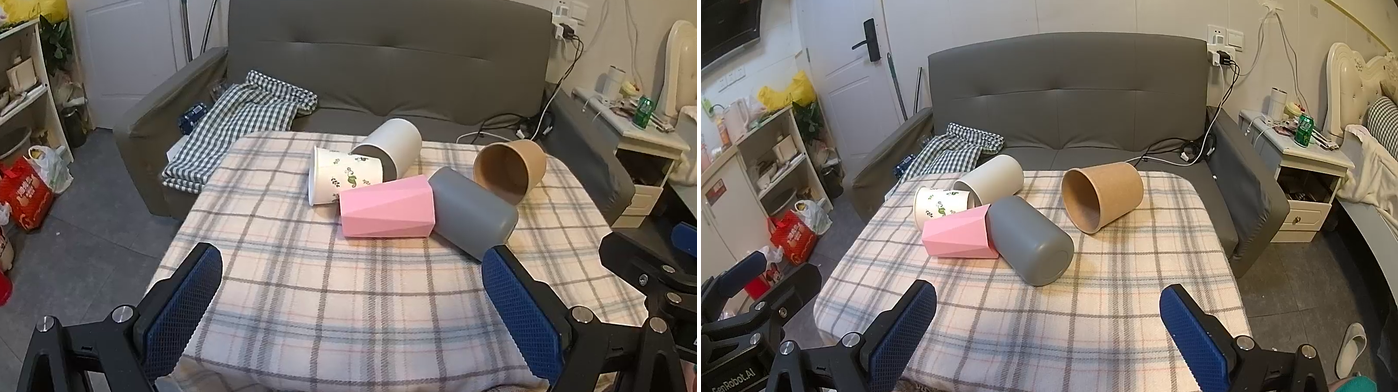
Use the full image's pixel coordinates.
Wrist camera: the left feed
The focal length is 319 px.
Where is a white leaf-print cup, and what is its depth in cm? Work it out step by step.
Pixel: (345, 175)
Opposite edges: (308, 176), (382, 176)
Apparent size = 382 - 308 = 74 px
Real size: about 8.5 cm
Depth = focal length * real size / apparent size = 319 * 8.5 / 74 = 36.6 cm
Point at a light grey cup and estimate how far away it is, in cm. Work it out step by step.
Pixel: (392, 145)
Opposite edges: (374, 130), (410, 167)
Apparent size = sqrt((410 - 374)^2 + (167 - 130)^2) = 52 px
Real size: about 6.6 cm
Depth = focal length * real size / apparent size = 319 * 6.6 / 52 = 40.5 cm
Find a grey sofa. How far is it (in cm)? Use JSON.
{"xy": [389, 61], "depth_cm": 100.9}
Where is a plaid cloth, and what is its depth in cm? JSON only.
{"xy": [312, 299], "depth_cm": 27.2}
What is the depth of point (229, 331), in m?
0.234
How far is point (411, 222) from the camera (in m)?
0.314
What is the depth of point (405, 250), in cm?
32.9
